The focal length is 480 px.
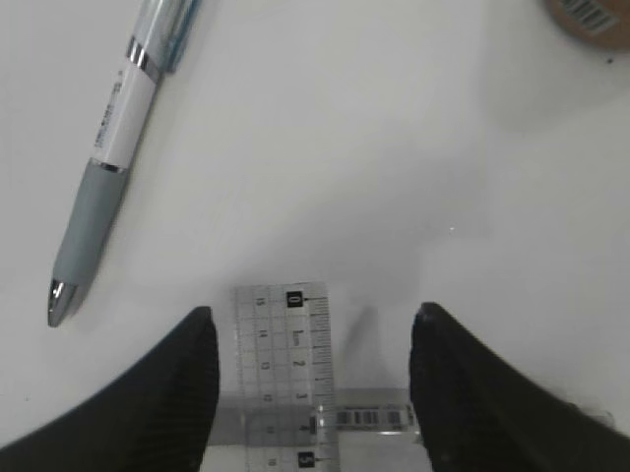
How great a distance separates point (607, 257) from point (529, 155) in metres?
0.042

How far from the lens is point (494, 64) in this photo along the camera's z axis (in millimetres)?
160

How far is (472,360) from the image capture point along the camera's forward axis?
0.089 meters

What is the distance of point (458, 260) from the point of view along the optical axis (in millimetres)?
160

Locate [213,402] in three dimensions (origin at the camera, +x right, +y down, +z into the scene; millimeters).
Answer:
(-24, 42, 111)

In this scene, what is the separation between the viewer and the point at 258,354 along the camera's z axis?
6.25 inches

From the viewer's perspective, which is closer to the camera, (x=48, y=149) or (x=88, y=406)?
(x=88, y=406)

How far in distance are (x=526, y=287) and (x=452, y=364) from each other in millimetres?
83

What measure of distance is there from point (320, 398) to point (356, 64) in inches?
4.30

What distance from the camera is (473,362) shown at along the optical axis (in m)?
0.089

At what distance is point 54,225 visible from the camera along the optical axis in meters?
0.161

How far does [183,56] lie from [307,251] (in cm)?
7.6

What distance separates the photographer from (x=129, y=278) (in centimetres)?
16.1

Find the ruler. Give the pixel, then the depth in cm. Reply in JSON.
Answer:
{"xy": [285, 379], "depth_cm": 15.8}

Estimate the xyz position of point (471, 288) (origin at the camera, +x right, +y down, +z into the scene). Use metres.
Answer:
(0.051, 0.024, 0.160)

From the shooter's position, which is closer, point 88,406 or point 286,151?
point 88,406

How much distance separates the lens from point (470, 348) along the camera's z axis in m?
0.094
